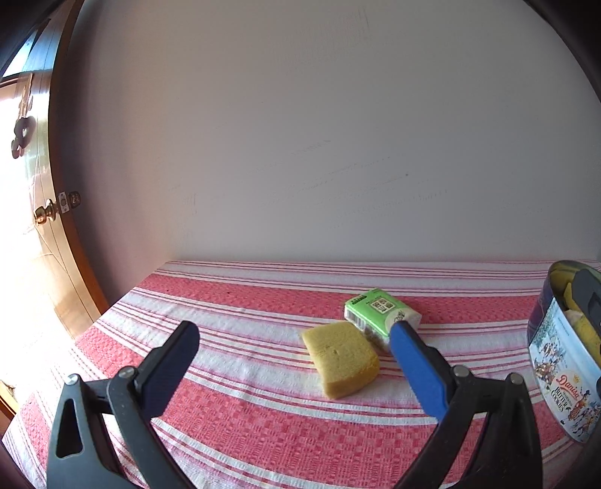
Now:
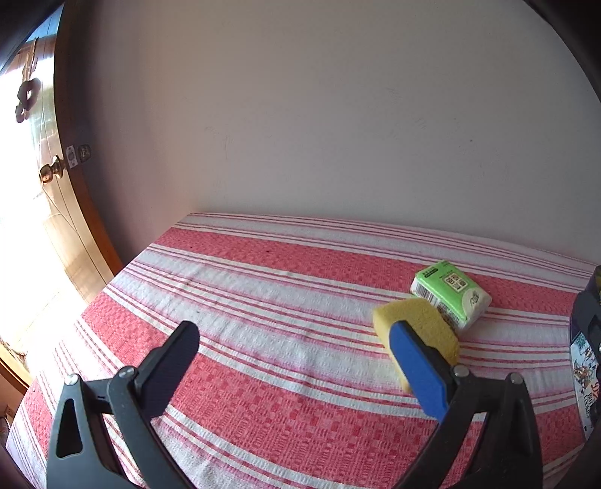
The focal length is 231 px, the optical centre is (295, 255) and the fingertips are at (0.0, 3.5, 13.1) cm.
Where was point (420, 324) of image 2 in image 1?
[340, 342]
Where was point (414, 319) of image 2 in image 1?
[336, 338]
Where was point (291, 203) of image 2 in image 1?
[250, 250]
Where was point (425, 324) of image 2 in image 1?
[345, 341]
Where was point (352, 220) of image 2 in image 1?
[302, 262]
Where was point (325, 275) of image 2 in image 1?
[272, 309]
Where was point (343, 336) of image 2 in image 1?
[280, 356]
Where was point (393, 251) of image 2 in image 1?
[334, 285]
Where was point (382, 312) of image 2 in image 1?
[308, 335]
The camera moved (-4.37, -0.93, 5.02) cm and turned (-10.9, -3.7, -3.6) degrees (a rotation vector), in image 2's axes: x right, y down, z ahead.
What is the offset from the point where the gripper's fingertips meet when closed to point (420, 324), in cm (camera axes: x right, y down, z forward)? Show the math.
Same point in image 1: (340, 342)
Lens distortion: too large to triangulate
Depth by eye ≈ 14.1 cm
Right of the camera ≈ 8.8 cm
Down from the camera ≈ 4.9 cm
From the fingertips = (right, down, depth) - fingertips = (8.8, 4.9, 14.1) - (0.0, 3.5, 13.1) = (8.8, 1.4, 1.0) cm
If I closed now, would that point be between the fingertips? no
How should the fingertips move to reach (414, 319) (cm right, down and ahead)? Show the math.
Same point in image 1: (336, 338)
Lens distortion: too large to triangulate
Depth by eye ≈ 14.6 cm
Right of the camera ≈ 8.6 cm
Down from the camera ≈ 4.6 cm
From the fingertips = (right, down, depth) - fingertips = (8.6, 4.6, 14.6) - (0.0, 3.5, 13.1) = (8.6, 1.1, 1.5) cm
If I closed now, would that point be between the fingertips? no
